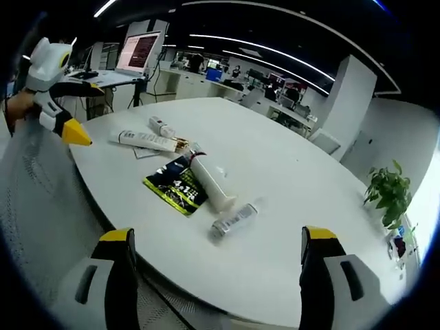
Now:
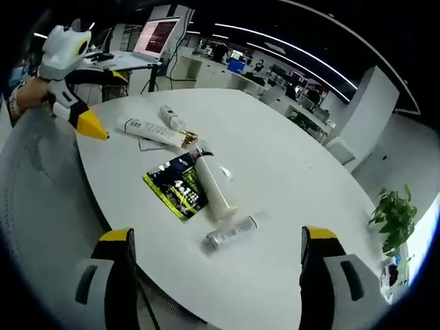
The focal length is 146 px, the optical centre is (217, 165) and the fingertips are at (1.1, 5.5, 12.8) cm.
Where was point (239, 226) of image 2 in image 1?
[241, 213]
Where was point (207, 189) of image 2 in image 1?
[206, 185]
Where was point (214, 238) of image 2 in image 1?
[220, 227]
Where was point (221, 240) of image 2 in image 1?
[226, 227]
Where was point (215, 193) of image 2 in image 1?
[213, 188]
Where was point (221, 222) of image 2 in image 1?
[222, 213]
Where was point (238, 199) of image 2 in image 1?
[235, 189]
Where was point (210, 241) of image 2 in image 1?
[216, 230]
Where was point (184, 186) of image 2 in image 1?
[183, 185]
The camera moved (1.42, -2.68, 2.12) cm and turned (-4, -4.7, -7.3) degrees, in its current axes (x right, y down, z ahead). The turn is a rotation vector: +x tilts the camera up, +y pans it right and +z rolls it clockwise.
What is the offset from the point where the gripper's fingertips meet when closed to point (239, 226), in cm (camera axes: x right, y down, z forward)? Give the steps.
In image 1: (241, 213)
Lens distortion: too large to triangulate
Estimated depth ~ 21.1 cm
Right of the camera ~ 3.4 cm
Down from the camera ~ 9.6 cm
Offset = (right, down, depth) - fingertips = (3.4, 9.6, 21.1) - (1.1, 5.5, 12.8) = (2.3, 4.1, 8.3) cm
Between the fingers? no
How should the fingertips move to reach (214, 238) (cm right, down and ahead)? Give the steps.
In image 1: (220, 227)
Lens distortion: too large to triangulate
Estimated depth ~ 18.4 cm
Right of the camera ~ -0.4 cm
Down from the camera ~ 10.2 cm
Offset = (right, down, depth) - fingertips = (-0.4, 10.2, 18.4) - (1.1, 5.5, 12.8) = (-1.5, 4.7, 5.6) cm
Between the fingers? no
